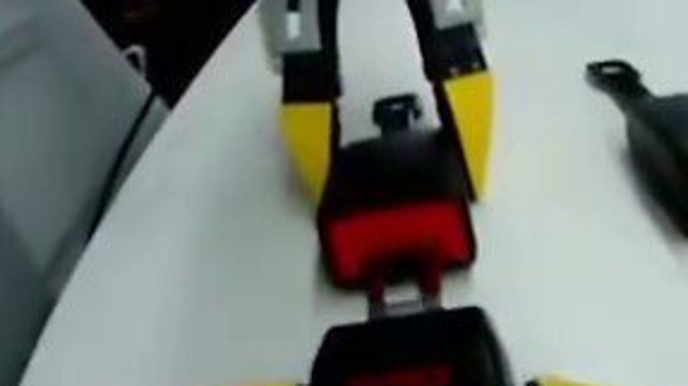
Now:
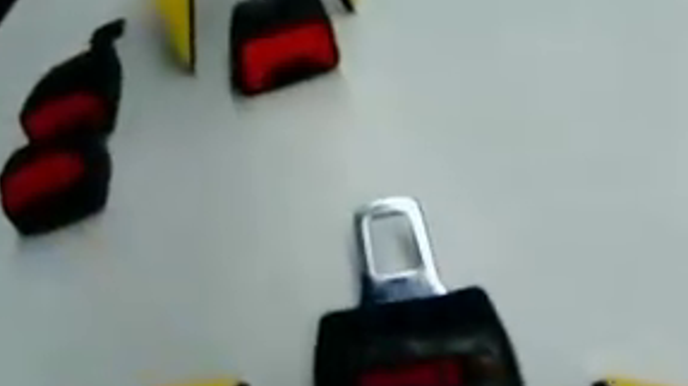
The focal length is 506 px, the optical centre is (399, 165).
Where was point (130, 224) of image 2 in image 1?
out of view
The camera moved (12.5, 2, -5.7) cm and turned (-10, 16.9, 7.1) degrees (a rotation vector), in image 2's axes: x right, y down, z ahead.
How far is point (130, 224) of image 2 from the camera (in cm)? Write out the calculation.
Match in image 1: out of view, so can't triangulate
Depth ≈ 18.4 cm
